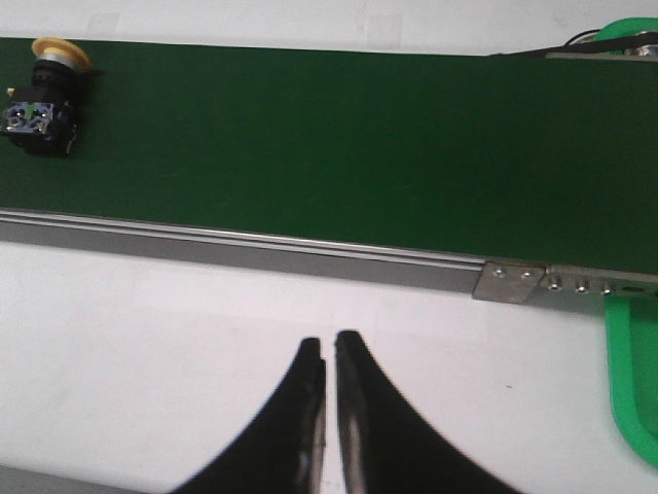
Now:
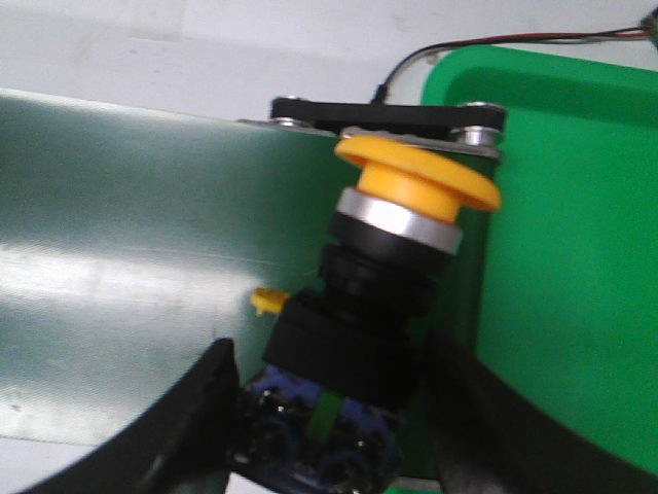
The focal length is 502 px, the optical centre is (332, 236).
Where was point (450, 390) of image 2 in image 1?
on the gripper
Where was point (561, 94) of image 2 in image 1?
out of view
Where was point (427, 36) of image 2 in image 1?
[582, 27]
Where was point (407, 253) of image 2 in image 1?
moved
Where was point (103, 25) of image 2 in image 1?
[349, 44]
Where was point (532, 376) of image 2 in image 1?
out of view
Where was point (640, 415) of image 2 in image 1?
out of view
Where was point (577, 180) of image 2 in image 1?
out of view
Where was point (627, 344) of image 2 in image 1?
out of view
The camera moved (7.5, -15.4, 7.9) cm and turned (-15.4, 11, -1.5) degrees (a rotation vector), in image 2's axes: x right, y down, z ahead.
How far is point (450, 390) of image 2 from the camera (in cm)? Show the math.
Match in image 1: it moves with the camera, so can't triangulate
Estimated depth ≈ 9.4 cm
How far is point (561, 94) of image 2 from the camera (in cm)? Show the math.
Match in image 1: out of view, so can't triangulate
Estimated depth ≈ 29.7 cm
